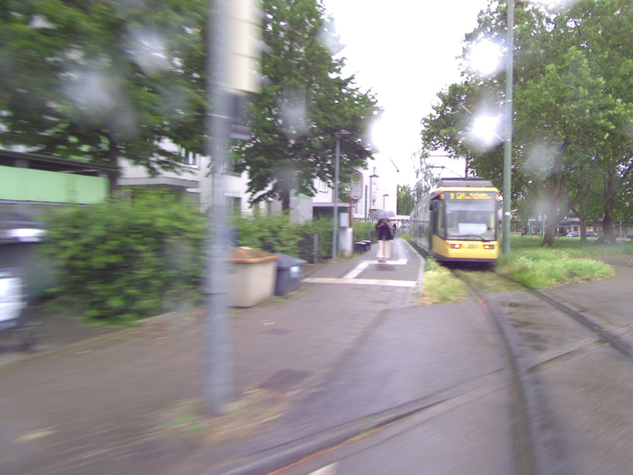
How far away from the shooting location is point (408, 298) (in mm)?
8951

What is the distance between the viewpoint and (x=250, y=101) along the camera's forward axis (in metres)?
3.48

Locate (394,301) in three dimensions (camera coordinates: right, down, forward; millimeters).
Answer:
(1473, 1155, 8739)

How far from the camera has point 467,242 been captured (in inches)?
633

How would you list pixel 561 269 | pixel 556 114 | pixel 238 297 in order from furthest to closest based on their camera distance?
1. pixel 556 114
2. pixel 561 269
3. pixel 238 297

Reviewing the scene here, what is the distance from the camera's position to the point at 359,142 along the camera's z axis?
17968 millimetres

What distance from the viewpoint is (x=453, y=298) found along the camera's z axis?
930cm

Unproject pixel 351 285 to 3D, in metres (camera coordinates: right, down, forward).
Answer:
(0.81, 1.06, 10.60)

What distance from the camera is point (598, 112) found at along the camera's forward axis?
65.4 feet

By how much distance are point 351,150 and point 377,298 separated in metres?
10.0

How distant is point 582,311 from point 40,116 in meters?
11.0

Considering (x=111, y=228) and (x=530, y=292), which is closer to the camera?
(x=111, y=228)

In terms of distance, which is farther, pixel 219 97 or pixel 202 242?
pixel 202 242

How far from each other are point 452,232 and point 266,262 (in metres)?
10.2

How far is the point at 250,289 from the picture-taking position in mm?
7629

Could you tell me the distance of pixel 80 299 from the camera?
6835 mm

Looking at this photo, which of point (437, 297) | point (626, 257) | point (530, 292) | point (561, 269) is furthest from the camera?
point (626, 257)

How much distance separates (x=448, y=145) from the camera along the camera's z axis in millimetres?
26890

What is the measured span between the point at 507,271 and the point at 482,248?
1.33 metres

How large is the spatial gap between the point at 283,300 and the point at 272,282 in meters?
0.38

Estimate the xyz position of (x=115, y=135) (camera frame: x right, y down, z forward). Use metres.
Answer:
(-3.58, -1.75, 8.35)

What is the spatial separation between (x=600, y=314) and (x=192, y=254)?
698 centimetres

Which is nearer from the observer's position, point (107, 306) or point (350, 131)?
point (107, 306)
